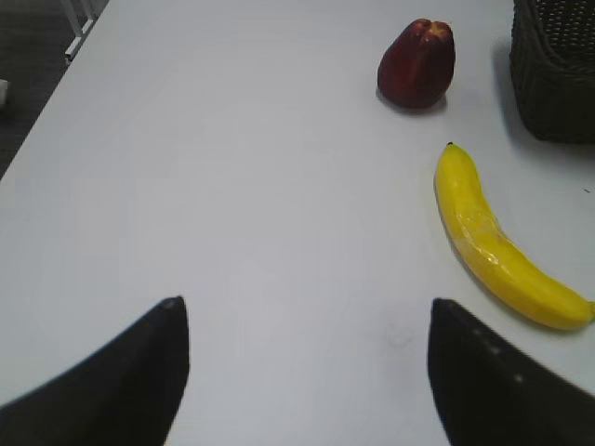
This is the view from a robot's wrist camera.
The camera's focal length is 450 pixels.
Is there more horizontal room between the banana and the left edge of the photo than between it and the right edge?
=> yes
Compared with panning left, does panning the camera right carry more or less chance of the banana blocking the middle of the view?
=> more
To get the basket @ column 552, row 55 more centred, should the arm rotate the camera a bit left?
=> no
